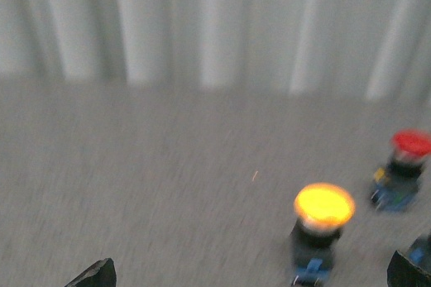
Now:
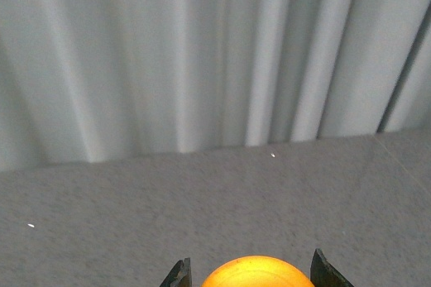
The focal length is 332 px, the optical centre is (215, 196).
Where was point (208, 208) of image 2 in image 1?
[404, 127]
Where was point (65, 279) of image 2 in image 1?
[291, 146]
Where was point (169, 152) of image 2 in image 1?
[356, 94]
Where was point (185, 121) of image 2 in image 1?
[384, 61]
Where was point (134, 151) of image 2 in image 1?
[326, 89]
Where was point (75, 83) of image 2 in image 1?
[306, 15]
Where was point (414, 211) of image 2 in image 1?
out of view
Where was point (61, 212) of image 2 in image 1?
[275, 113]
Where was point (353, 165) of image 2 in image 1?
out of view
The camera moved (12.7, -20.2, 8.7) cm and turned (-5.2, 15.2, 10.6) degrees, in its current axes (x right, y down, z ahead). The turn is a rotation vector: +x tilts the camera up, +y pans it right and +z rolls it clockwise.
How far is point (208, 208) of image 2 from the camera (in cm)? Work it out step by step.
Match in image 1: (404, 127)
Lens distortion: small
With the camera's turn undone = (404, 127) rotated by (5.2, -15.2, -10.6) degrees = (287, 80)
Disparity in y = 80 − 208 = -128 px
Pixels from centre = 80 − 196 = -116 px
Depth = (focal length × move down − pixels from centre × move ahead) / disparity = (332 × (-20.2) − (-116) × 8.7) / (-128) = (-6706.4 − (-1009.2)) / (-128) = -5697.2 / (-128) = 44.5 cm
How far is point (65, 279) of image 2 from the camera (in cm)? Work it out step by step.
Match in image 1: (291, 146)
Lens distortion: small
With the camera's turn undone = (291, 146) rotated by (5.2, -15.2, -10.6) degrees = (189, 111)
Disparity in y = 111 − 279 = -168 px
Pixels from centre = 111 − 196 = -85 px
Depth = (focal length × move down − pixels from centre × move ahead) / disparity = (332 × (-20.2) − (-85) × 8.7) / (-168) = (-6706.4 − (-739.5)) / (-168) = -5966.9 / (-168) = 35.5 cm
